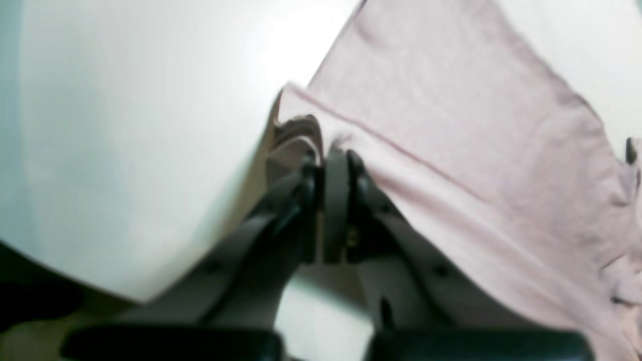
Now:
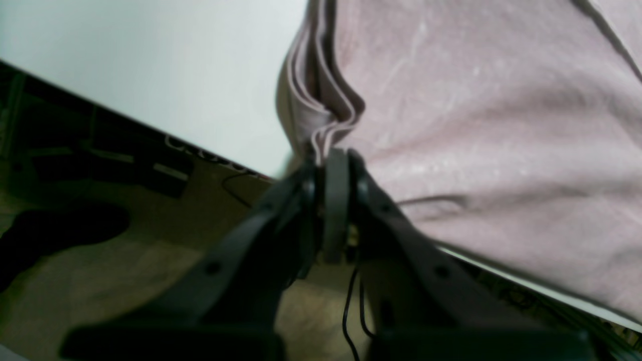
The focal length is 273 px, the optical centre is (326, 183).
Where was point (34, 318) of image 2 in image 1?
out of view
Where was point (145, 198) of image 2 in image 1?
hidden
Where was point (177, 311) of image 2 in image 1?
on the gripper
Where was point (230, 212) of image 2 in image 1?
hidden
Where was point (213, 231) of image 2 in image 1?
hidden
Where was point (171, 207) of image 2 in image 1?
hidden
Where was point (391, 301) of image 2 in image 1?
on the gripper
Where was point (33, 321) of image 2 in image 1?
out of view
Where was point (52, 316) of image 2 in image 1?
out of view
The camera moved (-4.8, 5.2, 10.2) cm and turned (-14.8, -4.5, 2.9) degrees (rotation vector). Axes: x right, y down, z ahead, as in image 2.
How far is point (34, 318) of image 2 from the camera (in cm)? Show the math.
Same point in image 1: out of view, so can't triangulate
Depth ≈ 71.2 cm
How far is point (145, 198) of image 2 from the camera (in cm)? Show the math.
Same point in image 1: hidden, so can't triangulate
Depth ≈ 70.1 cm
